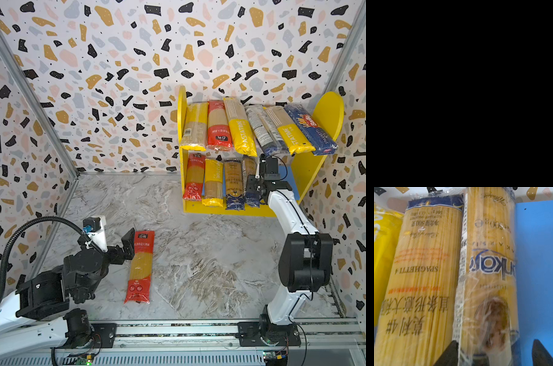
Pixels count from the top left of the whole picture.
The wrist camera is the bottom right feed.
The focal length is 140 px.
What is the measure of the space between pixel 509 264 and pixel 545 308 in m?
0.061

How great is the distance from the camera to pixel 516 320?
0.124 meters

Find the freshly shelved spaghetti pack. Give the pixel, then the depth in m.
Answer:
(488,242), 0.140 m

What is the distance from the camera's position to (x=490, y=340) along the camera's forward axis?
0.114 meters

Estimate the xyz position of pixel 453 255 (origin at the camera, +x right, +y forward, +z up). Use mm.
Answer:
(-9, 163, 23)

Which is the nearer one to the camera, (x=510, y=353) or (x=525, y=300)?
(x=510, y=353)

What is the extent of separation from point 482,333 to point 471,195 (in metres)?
0.141

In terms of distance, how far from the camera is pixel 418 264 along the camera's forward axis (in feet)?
0.528

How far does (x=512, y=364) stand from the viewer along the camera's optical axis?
0.355ft

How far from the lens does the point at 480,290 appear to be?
0.419 feet

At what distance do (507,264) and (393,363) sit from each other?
12.7 cm

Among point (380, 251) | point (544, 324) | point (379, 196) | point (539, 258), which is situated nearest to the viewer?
point (544, 324)

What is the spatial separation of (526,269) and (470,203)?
0.098 m

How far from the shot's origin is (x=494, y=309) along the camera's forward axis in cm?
12.1

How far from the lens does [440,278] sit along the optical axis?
15.2cm

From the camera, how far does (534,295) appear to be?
0.143 meters

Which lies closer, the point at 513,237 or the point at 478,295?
the point at 478,295

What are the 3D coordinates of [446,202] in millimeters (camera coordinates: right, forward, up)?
(-21, 185, 90)
